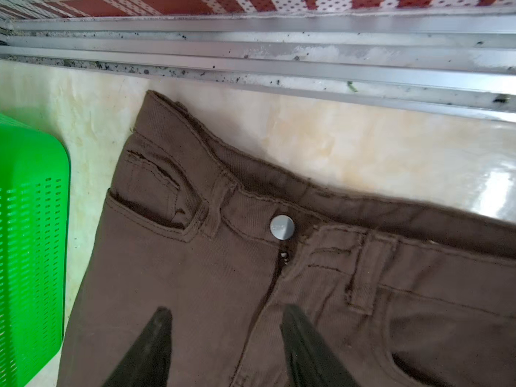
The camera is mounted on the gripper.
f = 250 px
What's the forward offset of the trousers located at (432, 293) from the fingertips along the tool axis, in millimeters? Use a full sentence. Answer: Projected onto the approach axis, the distance from the fingertips to the trousers located at (432, 293) comes to 46 millimeters.
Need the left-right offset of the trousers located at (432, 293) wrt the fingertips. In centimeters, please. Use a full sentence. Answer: The left-right offset of the trousers located at (432, 293) with respect to the end effector is 12.8 centimeters to the right.
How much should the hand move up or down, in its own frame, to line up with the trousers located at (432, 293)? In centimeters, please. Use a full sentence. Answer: In the gripper frame, the vertical correction needed to align with the trousers located at (432, 293) is 3.2 centimeters down.
